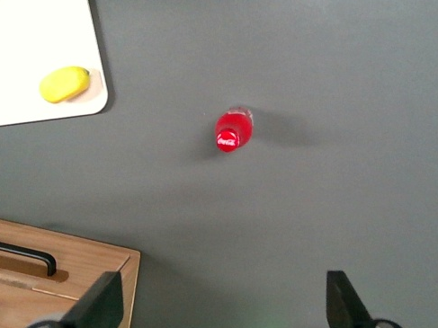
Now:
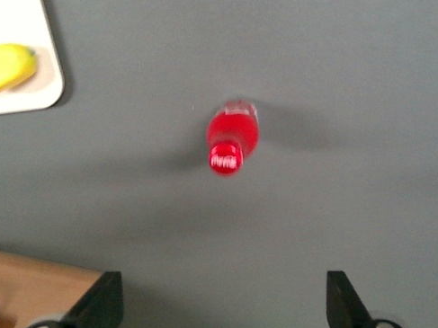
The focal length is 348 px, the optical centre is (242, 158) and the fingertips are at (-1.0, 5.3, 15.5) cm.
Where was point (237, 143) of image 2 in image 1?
[236, 131]
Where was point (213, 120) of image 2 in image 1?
[219, 119]
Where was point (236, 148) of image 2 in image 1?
[235, 135]
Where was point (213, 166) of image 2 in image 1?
[219, 145]
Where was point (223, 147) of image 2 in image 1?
[226, 133]
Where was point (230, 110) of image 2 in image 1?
[232, 112]
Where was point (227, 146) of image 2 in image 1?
[228, 133]
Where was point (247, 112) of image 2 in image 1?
[244, 114]
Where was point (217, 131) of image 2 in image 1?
[221, 123]
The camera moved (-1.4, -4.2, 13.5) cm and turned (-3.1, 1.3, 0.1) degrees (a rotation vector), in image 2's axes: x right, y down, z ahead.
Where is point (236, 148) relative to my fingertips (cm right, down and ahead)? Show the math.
In image 1: (235, 135)
Lens distortion: small
Corrected for the turn = (235, 135) rotated by (3.1, -1.3, -0.1) degrees = (227, 116)
Shift in y = 116 − 148 = -32 px
Pixels from centre = 116 − 158 = -42 px
Depth = (focal length × move down − pixels from centre × move ahead) / shift = (348 × (-4.2) − (-42) × 13.5) / (-32) = (-1461.6 − (-567)) / (-32) = -894.6 / (-32) = 28.0 cm
Right of the camera = (x − centre x) × depth / focal length = (236 − 242) × 28.0 / 348 = -0.5 cm
Down from the camera = (y − centre y) × depth / focal length = (148 − 158) × 28.0 / 348 = -0.8 cm
Offset = (right, down, depth) − fingertips = (-0.5, -0.8, 28.0) − (-1.0, 5.3, 15.5) = (0.5, -6.1, 12.5) cm
Is that point where the fingertips would close? no
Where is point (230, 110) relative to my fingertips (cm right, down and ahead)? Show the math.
In image 1: (232, 112)
Lens distortion: small, but the point shifts too little to triangulate reliably
Depth by eye ≈ 37.4 cm
Right of the camera = (x − centre x) × depth / focal length = (230 − 242) × 37.4 / 348 = -1.3 cm
Down from the camera = (y − centre y) × depth / focal length = (110 − 158) × 37.4 / 348 = -5.2 cm
Offset = (right, down, depth) − fingertips = (-1.3, -5.2, 37.4) − (-1.0, 5.3, 15.5) = (-0.3, -10.5, 21.9) cm
Is that point where the fingertips would close? no
